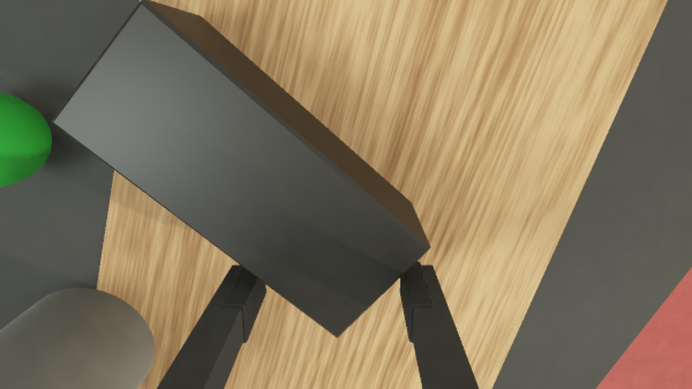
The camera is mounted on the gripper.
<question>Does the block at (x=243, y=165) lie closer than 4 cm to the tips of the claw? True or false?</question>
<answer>false</answer>
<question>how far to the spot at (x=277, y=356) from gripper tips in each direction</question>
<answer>left by 3 cm, down by 6 cm and forward by 3 cm</answer>
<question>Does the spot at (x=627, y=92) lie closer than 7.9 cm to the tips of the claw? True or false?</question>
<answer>false</answer>
